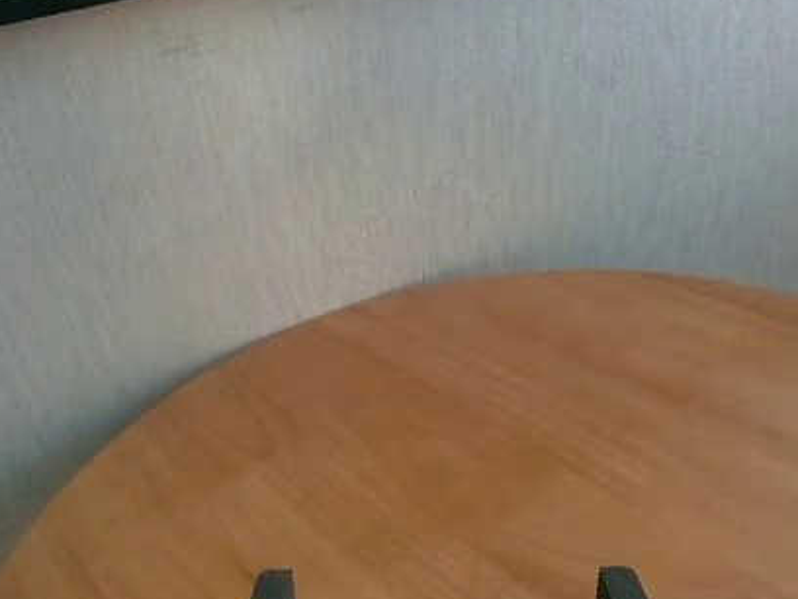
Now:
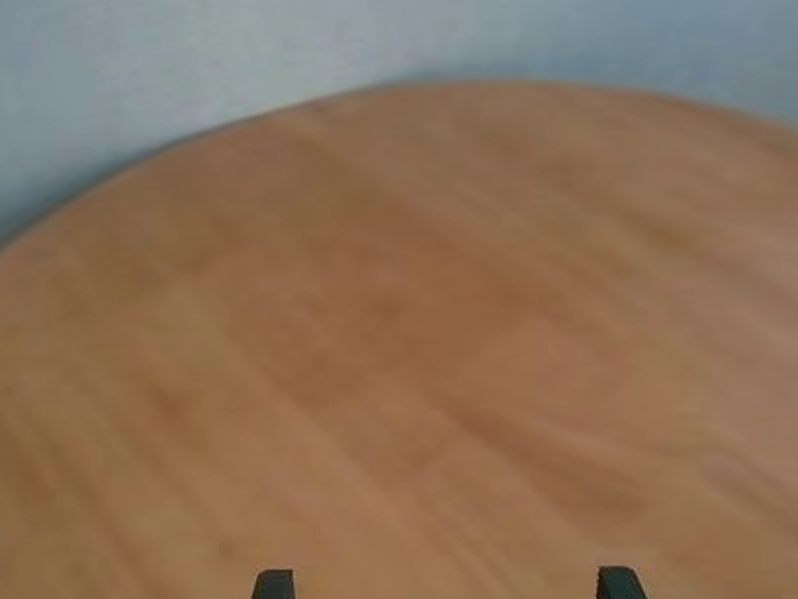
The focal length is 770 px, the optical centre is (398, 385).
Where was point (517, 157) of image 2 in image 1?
[534, 338]
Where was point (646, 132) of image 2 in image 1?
[644, 306]
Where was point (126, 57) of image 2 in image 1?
[198, 285]
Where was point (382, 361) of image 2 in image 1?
[435, 524]
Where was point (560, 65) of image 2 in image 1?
[563, 254]
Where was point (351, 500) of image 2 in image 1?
out of view
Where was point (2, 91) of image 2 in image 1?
[99, 321]
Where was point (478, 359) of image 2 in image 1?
[519, 516]
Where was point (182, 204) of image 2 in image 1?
[249, 402]
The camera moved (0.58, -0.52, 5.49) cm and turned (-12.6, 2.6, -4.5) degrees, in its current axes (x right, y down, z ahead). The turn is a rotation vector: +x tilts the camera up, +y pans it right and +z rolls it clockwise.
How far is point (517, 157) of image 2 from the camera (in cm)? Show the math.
Match in image 1: (534, 338)
Lens distortion: small
With the camera's turn undone = (534, 338) rotated by (12.6, -2.6, 4.5) degrees = (513, 174)
Parallax in y = 174 − 157 = 17 px
Pixels from centre = 174 − 385 = -211 px
Depth = (focal length × move down − pixels from centre × move ahead) ÷ parallax = (770 × (-0.52) − (-211) × 5.49) ÷ 17 = (-400.4 − (-1158.39)) ÷ 17 = 757.99 ÷ 17 = 44.6 cm
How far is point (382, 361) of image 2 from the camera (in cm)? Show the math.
Match in image 1: (435, 524)
Lens distortion: small
With the camera's turn undone = (435, 524) rotated by (12.6, -2.6, 4.5) degrees = (395, 354)
Parallax in x = 395 − 382 = 13 px
Pixels from centre = 395 − 398 = -3 px
Depth = (focal length × move right − pixels from centre × move ahead) ÷ parallax = (770 × 0.58 − (-3) × 5.49) ÷ 13 = (446.6 − (-16.47)) ÷ 13 = 463.07 ÷ 13 = 35.6 cm
